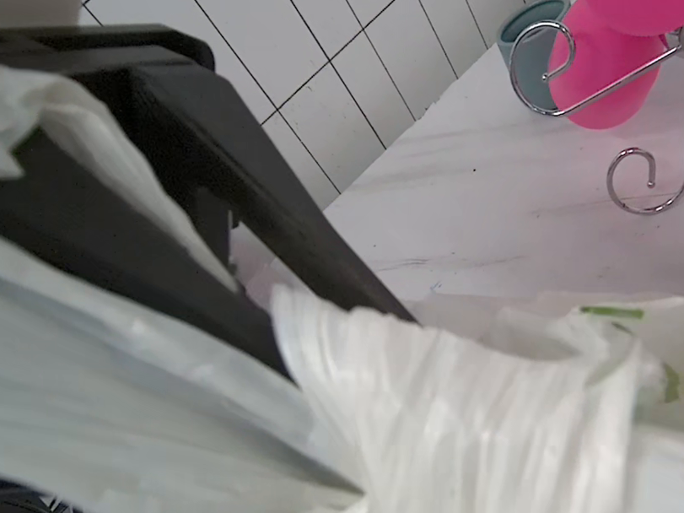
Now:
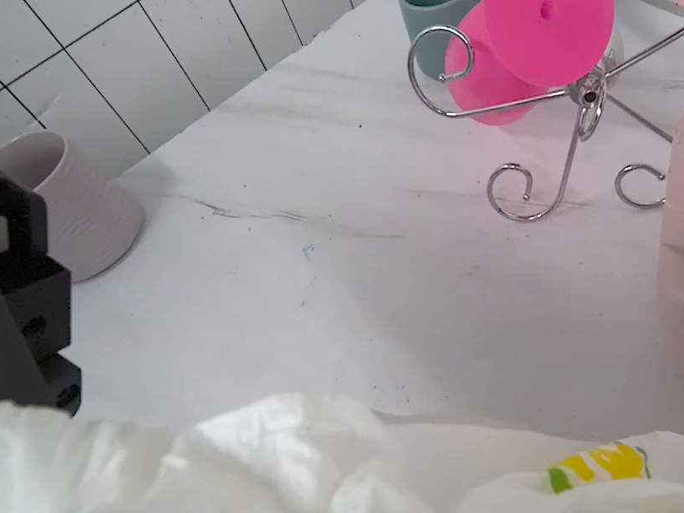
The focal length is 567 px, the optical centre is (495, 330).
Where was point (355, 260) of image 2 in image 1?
[482, 287]
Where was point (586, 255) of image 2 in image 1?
out of view
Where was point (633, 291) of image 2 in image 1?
out of view
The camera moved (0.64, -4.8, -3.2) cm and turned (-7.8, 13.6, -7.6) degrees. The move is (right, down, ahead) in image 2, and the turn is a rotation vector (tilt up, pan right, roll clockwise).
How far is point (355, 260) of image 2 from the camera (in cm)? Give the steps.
In image 1: (482, 287)
Lens distortion: small
Corrected for the turn = (482, 287) rotated by (7.8, -13.6, 7.6) degrees = (354, 194)
Shift in y = 194 - 260 = -66 px
Pixels from centre = 194 - 330 = -136 px
Depth = (focal length × move down - pixels from centre × move ahead) / shift = (567 × (-4.8) - (-136) × (-3.2)) / (-66) = (-2721.6 - 435.2) / (-66) = -3156.8 / (-66) = 47.8 cm
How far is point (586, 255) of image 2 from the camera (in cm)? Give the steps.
In image 1: out of view, so can't triangulate
Depth ≈ 44.3 cm
